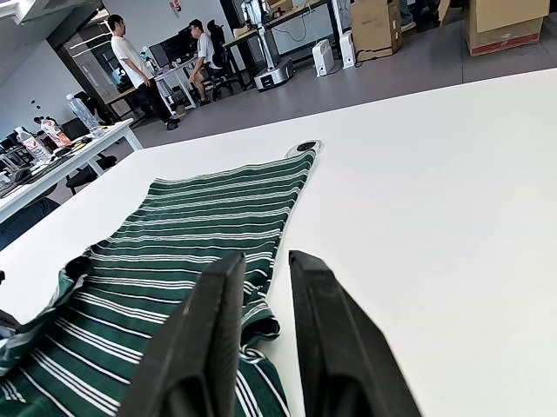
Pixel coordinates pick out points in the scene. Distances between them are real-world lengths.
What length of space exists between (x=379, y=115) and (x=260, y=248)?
0.995 feet

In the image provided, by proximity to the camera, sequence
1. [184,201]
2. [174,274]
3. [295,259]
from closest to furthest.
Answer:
[295,259] < [174,274] < [184,201]

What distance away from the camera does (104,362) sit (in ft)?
0.811

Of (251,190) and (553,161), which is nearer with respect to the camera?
(553,161)

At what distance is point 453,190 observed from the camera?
0.252m

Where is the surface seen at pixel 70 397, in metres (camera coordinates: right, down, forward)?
(-0.183, 0.152, 0.231)

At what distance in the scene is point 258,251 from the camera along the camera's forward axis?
281 millimetres

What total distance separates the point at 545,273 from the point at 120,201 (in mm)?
645

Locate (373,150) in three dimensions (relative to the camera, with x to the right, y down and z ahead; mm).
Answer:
(130, -102, 353)

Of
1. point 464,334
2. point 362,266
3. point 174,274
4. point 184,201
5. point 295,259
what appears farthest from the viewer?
point 184,201

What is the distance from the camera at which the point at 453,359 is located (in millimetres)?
156

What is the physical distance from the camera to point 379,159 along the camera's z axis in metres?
0.334

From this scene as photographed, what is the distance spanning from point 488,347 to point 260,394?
0.452 ft

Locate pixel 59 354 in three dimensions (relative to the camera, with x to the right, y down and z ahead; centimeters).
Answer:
(-22.8, 13.4, 27.5)

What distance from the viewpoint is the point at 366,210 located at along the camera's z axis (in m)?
0.277

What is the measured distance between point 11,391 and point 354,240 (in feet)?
1.237

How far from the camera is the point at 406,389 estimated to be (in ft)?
0.181

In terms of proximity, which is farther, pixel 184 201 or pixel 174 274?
pixel 184 201

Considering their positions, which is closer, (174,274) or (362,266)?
(362,266)

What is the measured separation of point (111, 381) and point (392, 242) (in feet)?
0.901

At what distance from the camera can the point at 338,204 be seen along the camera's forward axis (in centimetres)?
30.0

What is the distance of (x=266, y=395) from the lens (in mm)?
160

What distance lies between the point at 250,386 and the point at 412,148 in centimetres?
31.4
